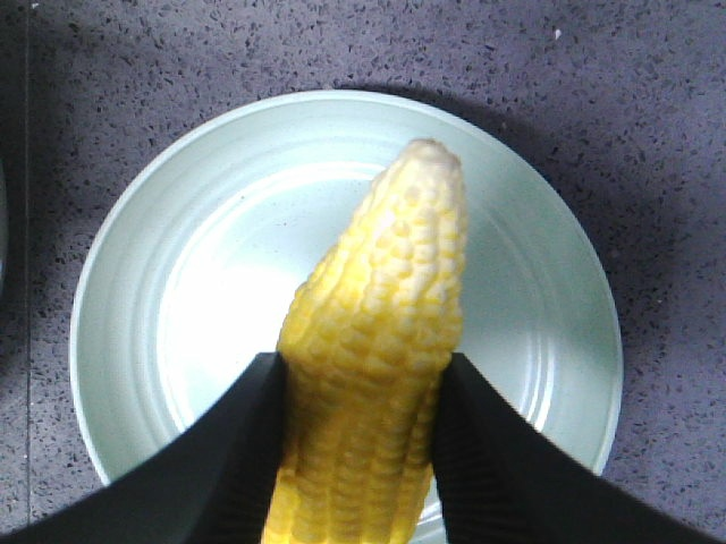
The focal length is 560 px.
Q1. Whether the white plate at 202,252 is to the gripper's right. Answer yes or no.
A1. no

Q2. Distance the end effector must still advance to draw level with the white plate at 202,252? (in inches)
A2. 4.2

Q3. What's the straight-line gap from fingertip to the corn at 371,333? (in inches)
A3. 0.8

